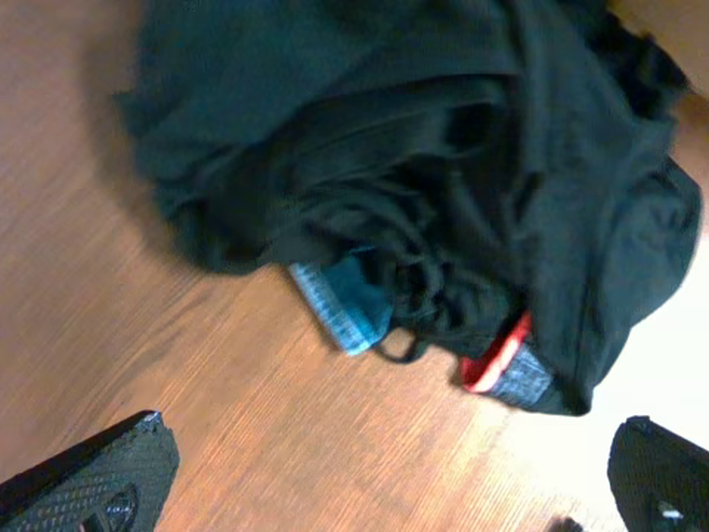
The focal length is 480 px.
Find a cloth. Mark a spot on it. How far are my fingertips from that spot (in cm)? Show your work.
Where the fingertips would meet: at (390, 440), depth ≈ 9.5 cm
Cloth: at (433, 132), depth ≈ 21.1 cm
Ahead = object depth - fingertip depth = 21.1 - 9.5 = 11.6 cm
Right of the fingertips ≈ 1.9 cm
Down from the fingertips ≈ -9.3 cm
Distance = √(ahead² + right² + down²) = √(11.6² + 1.9² + (-9.3)²) = 15.0 cm
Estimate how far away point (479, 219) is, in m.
0.257
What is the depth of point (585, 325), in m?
0.312
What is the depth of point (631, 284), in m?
0.318
